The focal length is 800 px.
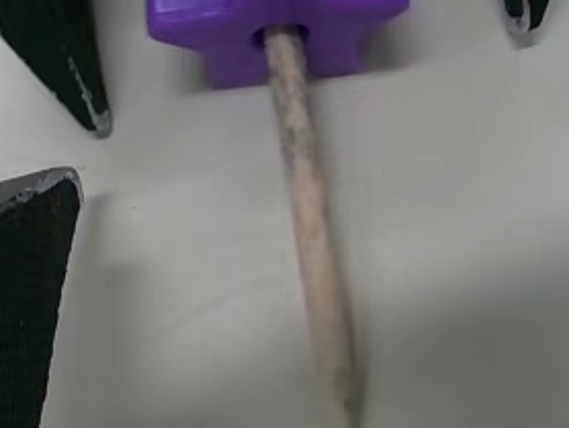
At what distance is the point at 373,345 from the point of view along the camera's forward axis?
0.105 m

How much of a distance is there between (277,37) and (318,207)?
0.90 inches

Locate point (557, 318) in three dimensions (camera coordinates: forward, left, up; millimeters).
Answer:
(105, -35, -13)

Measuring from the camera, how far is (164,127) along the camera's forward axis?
0.372 ft

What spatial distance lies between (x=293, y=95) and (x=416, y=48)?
22 millimetres

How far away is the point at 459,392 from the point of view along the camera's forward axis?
10.3cm

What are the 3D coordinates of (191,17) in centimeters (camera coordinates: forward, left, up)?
(9.7, 1.2, 2.4)

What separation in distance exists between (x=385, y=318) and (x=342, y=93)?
3.2cm

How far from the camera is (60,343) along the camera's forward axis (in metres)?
0.107

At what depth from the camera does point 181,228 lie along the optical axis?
110 mm

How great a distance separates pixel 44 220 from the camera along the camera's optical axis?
90 millimetres

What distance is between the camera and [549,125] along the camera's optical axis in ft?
0.365

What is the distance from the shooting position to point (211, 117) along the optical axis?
11.4 centimetres

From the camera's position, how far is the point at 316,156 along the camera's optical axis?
0.107m

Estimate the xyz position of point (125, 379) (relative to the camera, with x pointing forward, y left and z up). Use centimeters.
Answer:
(10.5, 2.0, -2.1)

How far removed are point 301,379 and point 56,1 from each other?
0.058m

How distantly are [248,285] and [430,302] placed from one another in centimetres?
2.4
